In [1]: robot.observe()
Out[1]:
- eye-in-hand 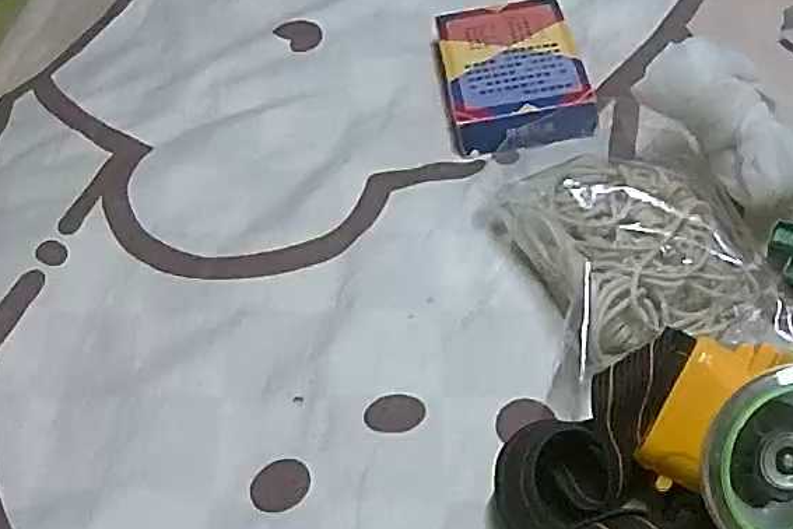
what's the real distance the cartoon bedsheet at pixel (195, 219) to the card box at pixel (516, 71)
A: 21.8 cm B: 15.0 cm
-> B
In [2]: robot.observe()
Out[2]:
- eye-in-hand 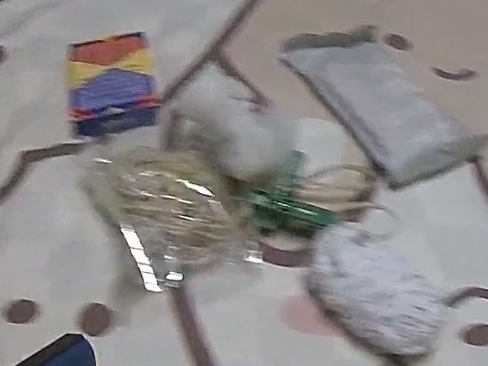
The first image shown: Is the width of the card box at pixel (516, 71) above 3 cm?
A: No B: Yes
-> B
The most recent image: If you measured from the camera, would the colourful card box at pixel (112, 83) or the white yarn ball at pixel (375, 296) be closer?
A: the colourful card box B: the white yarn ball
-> B
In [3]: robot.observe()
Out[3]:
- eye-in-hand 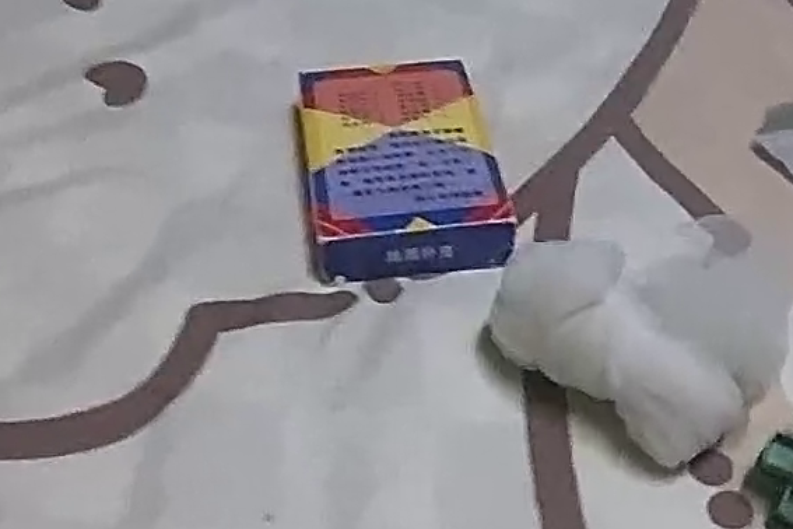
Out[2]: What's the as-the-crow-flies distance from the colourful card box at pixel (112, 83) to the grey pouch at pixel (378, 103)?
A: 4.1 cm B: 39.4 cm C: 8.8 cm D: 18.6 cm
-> D
